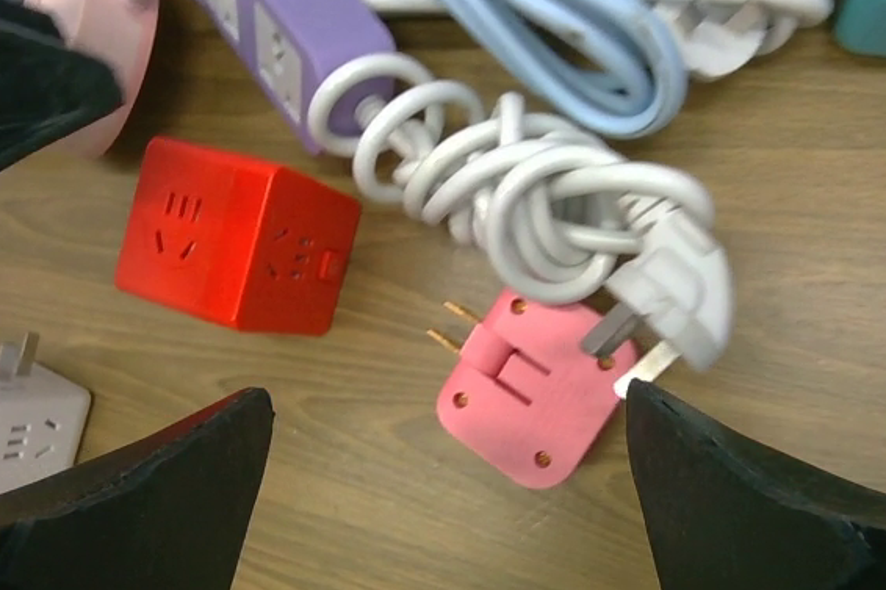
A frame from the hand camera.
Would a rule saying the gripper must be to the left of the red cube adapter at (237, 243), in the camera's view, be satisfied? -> No.
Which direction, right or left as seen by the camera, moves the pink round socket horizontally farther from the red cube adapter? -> Left.
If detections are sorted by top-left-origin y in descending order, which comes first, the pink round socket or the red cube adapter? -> The red cube adapter.
